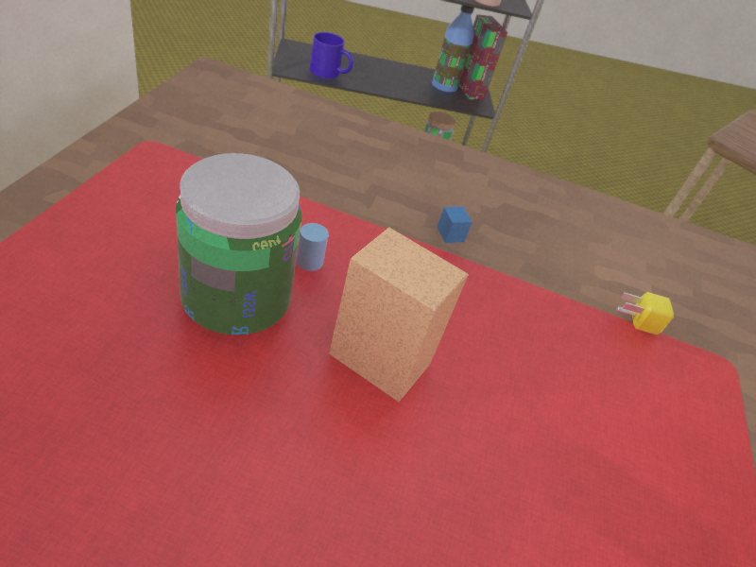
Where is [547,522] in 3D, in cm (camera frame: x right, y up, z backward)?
(10.6, -14.9, -36.3)

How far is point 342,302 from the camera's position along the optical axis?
38.2 centimetres

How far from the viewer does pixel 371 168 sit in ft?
1.983

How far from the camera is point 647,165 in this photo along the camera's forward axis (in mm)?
2459

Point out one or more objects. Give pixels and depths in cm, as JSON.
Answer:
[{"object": "block", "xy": [454, 224], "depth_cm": 52.6}, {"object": "charger", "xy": [648, 312], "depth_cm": 49.0}]

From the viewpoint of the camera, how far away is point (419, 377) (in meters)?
0.421

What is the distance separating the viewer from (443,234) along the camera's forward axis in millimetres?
543

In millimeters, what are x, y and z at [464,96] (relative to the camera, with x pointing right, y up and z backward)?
(217, 468, -1458)

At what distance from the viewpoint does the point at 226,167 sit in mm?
377

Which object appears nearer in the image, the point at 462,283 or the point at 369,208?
the point at 462,283

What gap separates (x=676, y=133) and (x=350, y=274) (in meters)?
2.872

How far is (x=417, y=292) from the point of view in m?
0.345

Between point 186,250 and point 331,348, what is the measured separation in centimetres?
12.0

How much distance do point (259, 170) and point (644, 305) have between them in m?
0.340

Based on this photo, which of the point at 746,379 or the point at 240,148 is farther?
the point at 240,148

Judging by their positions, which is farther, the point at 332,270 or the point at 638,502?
the point at 332,270

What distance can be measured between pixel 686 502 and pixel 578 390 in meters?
0.100

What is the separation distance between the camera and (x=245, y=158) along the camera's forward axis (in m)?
0.389
